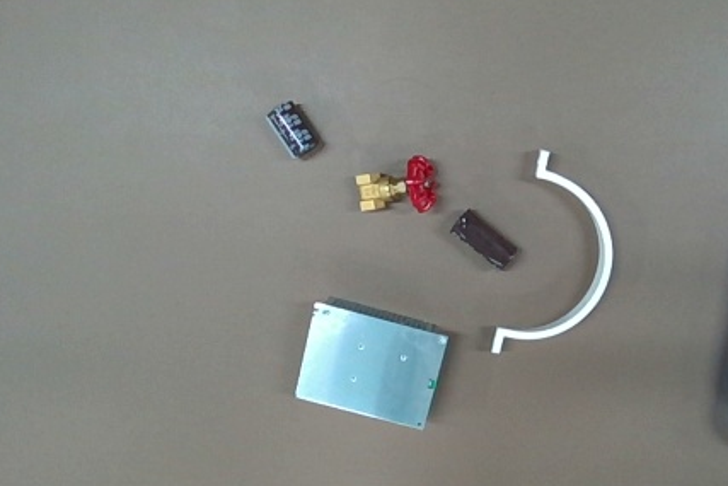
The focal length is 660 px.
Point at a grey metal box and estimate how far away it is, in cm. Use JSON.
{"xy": [374, 362], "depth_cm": 63.4}
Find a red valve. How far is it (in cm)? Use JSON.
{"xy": [420, 169], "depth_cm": 59.8}
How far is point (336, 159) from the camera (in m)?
0.638
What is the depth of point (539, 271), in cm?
65.0
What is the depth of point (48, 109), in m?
0.639
